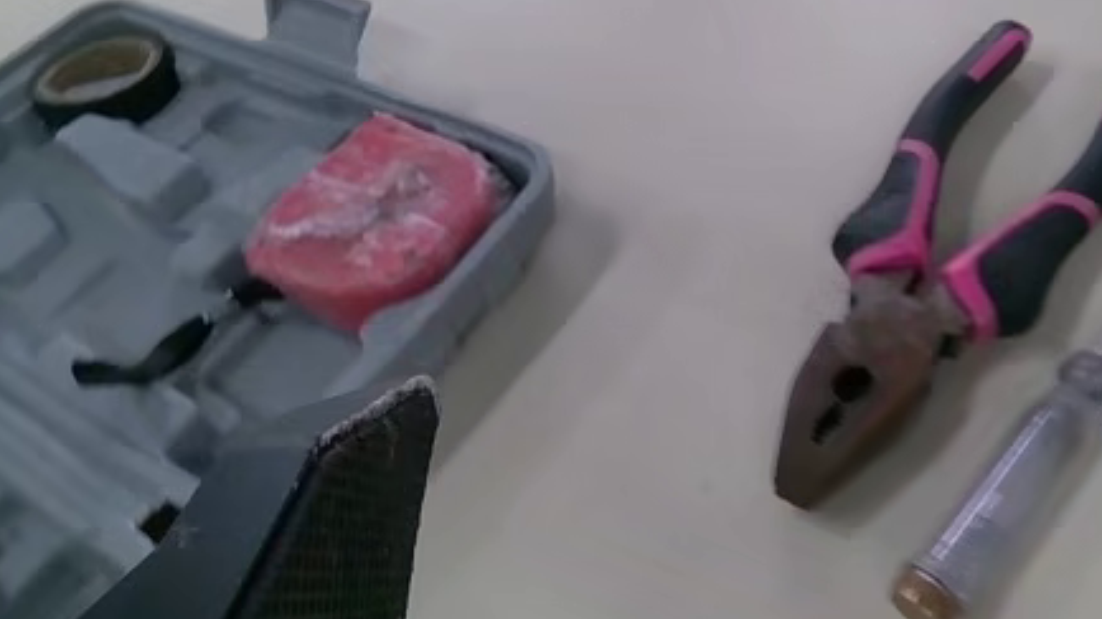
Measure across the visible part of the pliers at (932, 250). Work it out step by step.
True size: about 4.7 cm
Opposite edges: (865, 203), (1033, 321)
Size in the image = sqrt((1033 - 865)^2 + (321 - 203)^2) = 205 px
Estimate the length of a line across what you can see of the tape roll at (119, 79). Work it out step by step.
True size: about 4.5 cm
Opposite edges: (31, 96), (176, 69)
Size in the image = sqrt((176 - 31)^2 + (96 - 69)^2) = 147 px
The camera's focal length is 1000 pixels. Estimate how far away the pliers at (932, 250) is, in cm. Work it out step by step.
Distance = focal length * true size / size in the image = 1000 * 4.7 / 205 = 22.9 cm
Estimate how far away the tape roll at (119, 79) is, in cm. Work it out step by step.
Distance = focal length * true size / size in the image = 1000 * 4.5 / 147 = 30.6 cm
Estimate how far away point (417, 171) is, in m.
0.25
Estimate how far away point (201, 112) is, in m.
0.30
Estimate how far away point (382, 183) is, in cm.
25.0
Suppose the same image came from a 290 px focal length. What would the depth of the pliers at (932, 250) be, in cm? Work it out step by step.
Distance = focal length * true size / size in the image = 290 * 4.7 / 205 = 6.6 cm
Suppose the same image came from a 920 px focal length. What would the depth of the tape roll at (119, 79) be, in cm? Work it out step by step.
Distance = focal length * true size / size in the image = 920 * 4.5 / 147 = 28.2 cm
